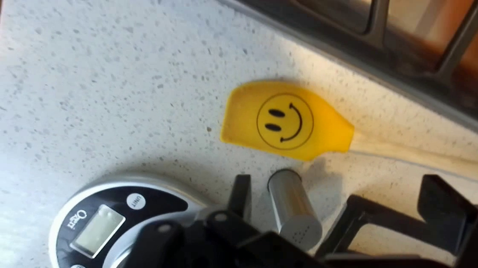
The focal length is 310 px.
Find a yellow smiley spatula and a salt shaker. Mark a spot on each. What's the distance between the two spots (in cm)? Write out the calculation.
Yellow smiley spatula: at (285, 121), depth ≈ 26.9 cm
Salt shaker: at (294, 208), depth ≈ 23.5 cm
Offset across the image ≈ 7.0 cm
Depth offset = 26.9 - 23.5 = 3.4 cm
Straight-line distance = √(offset across the image² + depth offset²) = √(7.0² + 3.4²) = 7.8 cm
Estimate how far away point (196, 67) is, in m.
0.255
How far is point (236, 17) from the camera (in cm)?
24.6
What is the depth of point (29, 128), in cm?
25.7
